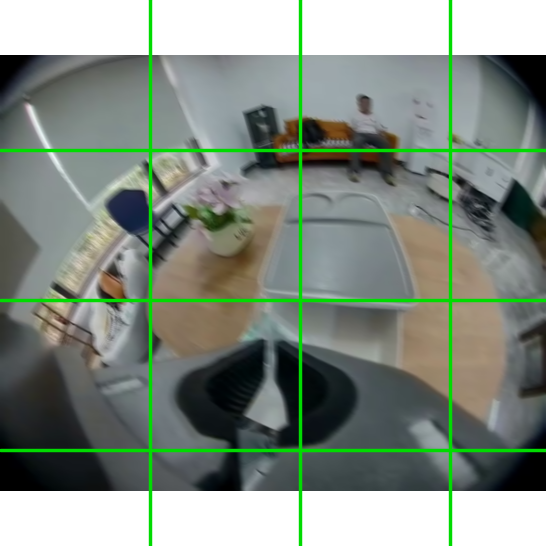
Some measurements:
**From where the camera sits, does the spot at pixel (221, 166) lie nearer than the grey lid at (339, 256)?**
no

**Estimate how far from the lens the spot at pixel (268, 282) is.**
18 cm

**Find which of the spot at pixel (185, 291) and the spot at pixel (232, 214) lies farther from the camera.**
the spot at pixel (185, 291)

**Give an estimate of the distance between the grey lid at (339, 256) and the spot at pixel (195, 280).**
33 cm

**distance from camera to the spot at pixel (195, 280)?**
34 cm

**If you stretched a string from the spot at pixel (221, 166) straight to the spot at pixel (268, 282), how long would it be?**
269 cm

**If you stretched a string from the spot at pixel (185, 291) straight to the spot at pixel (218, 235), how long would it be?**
17 cm

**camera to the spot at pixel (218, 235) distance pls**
31 cm

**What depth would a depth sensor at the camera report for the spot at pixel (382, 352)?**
17 cm

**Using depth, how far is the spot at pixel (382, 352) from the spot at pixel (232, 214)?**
36 cm

